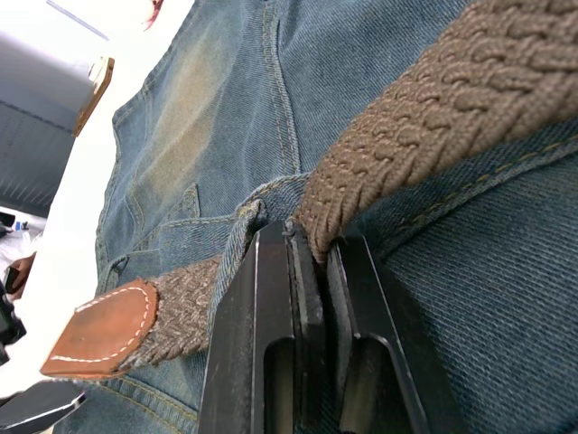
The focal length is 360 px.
Next: depth of pixel (164, 139) minus depth of pixel (231, 23).
[A] 4 centimetres
[B] 2 centimetres
[C] 1 centimetre
Answer:
A
Pixel (373, 256) or pixel (290, 209): which one is farther away from the camera?
[A] pixel (373, 256)
[B] pixel (290, 209)
Answer:
B
Tell me how far into the scene pixel (496, 14) sits, measured from the camera.
[A] 13 centimetres
[B] 6 centimetres
[C] 1 centimetre
[D] 3 centimetres
Answer:
B
Measure pixel (231, 23) to pixel (290, 209), straight line.
[A] 37 centimetres
[B] 21 centimetres
[C] 68 centimetres
Answer:
B
From the camera, how far is pixel (305, 291)?
[A] 7 centimetres
[B] 13 centimetres
[C] 27 centimetres
Answer:
A
distance camera pixel (352, 352)
[A] 2 centimetres
[B] 11 centimetres
[C] 6 centimetres
[D] 3 centimetres
Answer:
C
How far would I have to move to get from pixel (496, 14) to pixel (352, 352) in a straight line?
[A] 6 centimetres
[B] 4 centimetres
Answer:
A
If you stretched a string from pixel (373, 256) straight to pixel (164, 139), how long would it be?
[A] 27 centimetres
[B] 18 centimetres
[C] 39 centimetres
Answer:
A
